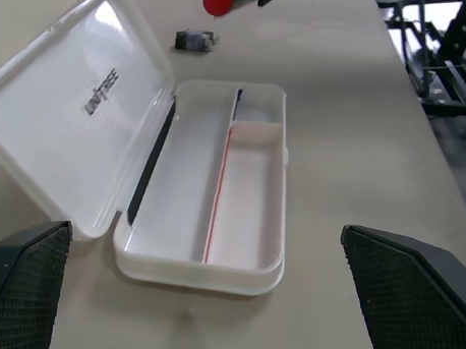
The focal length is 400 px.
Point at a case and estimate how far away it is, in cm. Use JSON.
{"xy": [82, 116], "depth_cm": 22.1}
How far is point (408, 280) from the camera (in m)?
0.074
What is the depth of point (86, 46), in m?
0.239
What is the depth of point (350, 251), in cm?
10.3
